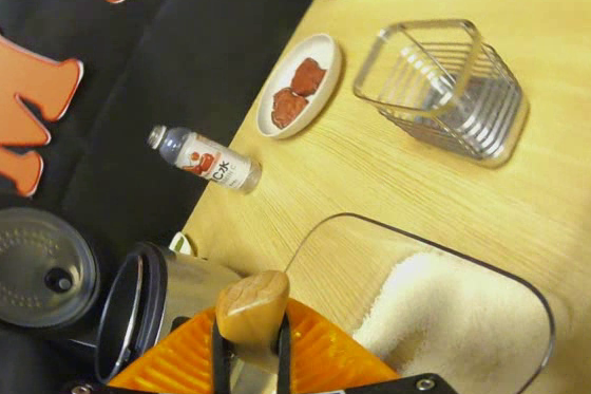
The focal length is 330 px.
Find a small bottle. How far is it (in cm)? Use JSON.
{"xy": [203, 156], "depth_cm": 50.7}
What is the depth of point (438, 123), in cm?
19.5
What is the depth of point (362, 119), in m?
0.394
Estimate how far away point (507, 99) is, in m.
0.180
